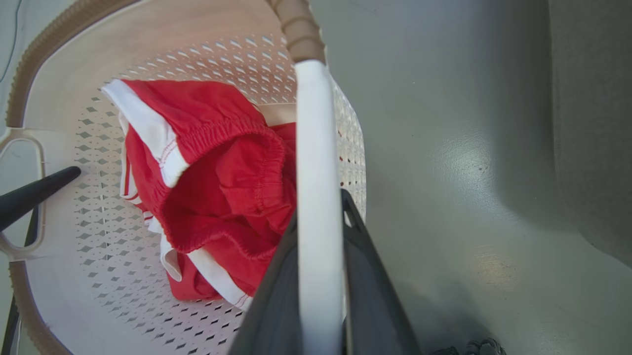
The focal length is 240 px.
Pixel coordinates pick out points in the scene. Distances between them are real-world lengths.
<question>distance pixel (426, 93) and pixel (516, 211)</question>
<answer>120 mm</answer>
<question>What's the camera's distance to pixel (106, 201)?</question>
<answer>236 mm</answer>
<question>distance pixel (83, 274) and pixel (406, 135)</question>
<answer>314 mm</answer>
